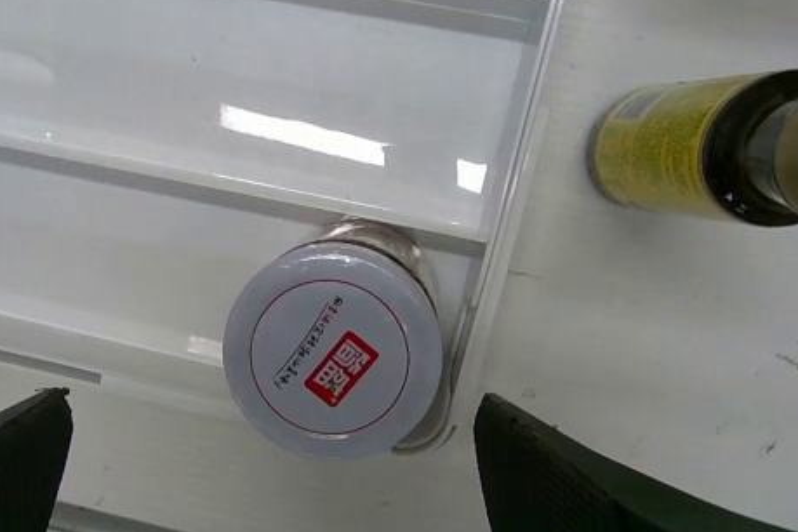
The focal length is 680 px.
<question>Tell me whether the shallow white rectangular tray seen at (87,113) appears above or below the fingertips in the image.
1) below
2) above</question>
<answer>2</answer>
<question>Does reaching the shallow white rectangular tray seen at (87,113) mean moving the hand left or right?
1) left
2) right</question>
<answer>1</answer>
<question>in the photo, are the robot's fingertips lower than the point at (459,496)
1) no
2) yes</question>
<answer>1</answer>
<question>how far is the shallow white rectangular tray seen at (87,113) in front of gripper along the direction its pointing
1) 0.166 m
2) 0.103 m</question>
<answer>1</answer>
